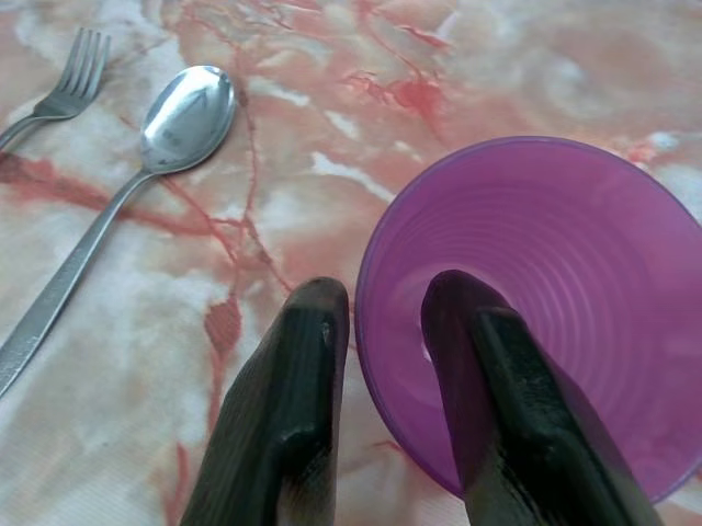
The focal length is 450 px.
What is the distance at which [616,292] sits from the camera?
0.127 metres

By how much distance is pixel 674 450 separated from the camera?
3.86 inches

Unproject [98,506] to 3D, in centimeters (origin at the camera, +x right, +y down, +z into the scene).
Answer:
(-8.2, 7.6, 14.1)

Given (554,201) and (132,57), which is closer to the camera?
(554,201)

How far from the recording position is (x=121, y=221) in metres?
0.191

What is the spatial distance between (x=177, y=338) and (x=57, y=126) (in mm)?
132

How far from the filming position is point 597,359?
0.130m

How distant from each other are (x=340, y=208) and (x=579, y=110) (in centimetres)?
14.2

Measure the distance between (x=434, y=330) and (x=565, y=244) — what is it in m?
0.063

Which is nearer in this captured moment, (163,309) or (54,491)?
(54,491)

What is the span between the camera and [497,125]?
0.747ft

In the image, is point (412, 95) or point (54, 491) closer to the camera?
point (54, 491)

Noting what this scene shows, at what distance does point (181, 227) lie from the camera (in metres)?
0.192

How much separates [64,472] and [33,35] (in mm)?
236

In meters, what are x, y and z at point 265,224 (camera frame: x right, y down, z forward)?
(-0.039, -0.017, 0.194)

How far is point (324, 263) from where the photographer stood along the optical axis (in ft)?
0.608

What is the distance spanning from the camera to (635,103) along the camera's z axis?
0.240 m

